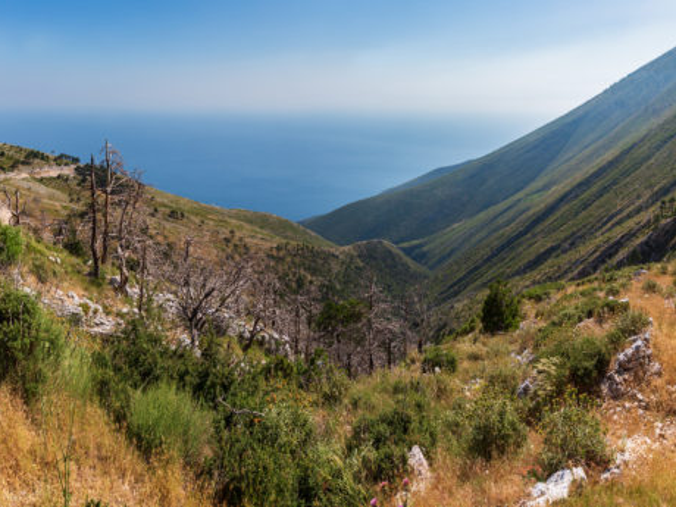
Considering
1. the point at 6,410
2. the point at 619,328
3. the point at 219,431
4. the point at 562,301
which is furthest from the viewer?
the point at 562,301

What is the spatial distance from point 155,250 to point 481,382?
3139cm

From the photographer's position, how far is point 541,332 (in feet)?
51.0

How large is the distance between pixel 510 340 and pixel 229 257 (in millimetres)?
59833

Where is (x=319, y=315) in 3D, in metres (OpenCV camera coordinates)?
(-1.92, 6.52, 40.63)

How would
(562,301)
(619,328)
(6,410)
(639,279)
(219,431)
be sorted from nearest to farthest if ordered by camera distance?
(6,410) < (219,431) < (619,328) < (639,279) < (562,301)

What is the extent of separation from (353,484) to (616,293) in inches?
721

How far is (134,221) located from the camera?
3013 cm

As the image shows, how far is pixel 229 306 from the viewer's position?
24.9m

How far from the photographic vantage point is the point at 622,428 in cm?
659

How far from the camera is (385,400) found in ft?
31.5

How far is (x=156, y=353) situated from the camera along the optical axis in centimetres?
702

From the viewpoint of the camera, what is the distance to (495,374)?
1157 cm

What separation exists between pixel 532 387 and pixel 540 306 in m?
22.0

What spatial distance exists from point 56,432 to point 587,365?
9.72m

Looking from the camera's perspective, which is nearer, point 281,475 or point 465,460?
point 281,475

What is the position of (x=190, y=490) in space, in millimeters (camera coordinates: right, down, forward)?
(-1673, 2685, 4380)

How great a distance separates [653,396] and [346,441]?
5.70 meters

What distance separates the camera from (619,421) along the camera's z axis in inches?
269

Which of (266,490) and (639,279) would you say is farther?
(639,279)

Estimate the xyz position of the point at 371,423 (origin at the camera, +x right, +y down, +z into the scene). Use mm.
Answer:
(625, 3211, 7253)

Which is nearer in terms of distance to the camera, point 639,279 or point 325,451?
point 325,451

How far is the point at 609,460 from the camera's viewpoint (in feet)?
17.4
